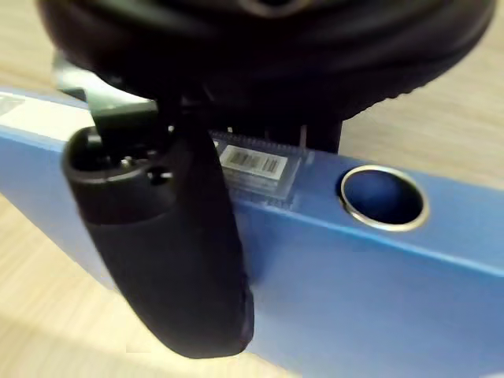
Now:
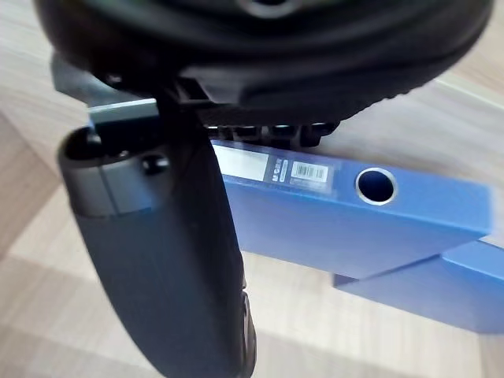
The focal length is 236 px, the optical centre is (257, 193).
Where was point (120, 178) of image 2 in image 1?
moved
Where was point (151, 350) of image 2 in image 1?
on the gripper
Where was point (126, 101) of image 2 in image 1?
moved
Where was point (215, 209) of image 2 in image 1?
on the gripper
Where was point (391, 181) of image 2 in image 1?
moved
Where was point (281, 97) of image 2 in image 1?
on the gripper
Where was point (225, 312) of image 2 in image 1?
on the gripper
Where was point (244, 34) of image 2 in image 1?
on the gripper
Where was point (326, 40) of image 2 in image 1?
on the gripper
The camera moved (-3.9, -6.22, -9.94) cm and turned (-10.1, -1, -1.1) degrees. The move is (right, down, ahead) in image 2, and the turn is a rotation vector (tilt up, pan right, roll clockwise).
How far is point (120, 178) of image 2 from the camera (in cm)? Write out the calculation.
Match in image 1: it moved, so can't triangulate
Depth by eye ≈ 4.4 cm
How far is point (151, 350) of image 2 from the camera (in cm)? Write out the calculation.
Match in image 1: it moves with the camera, so can't triangulate
Depth by eye ≈ 6.8 cm
